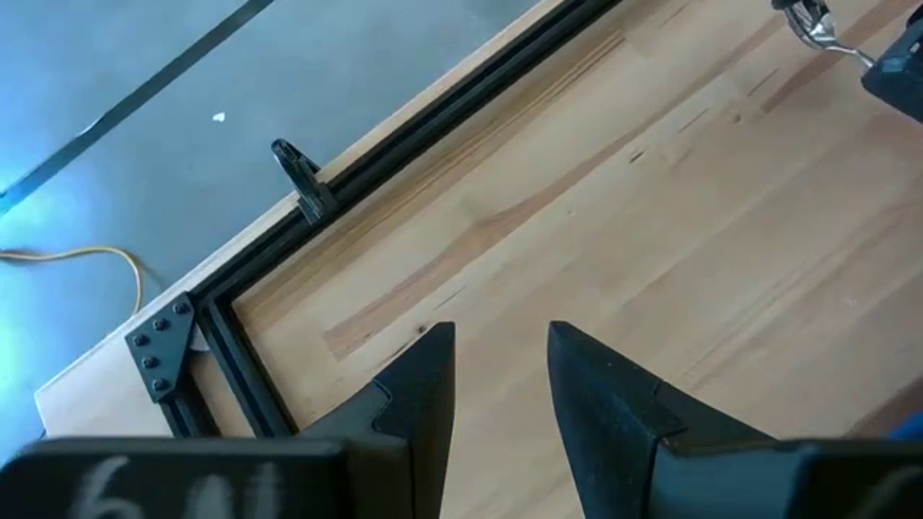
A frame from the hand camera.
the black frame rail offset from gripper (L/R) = Left: 0.11 metres.
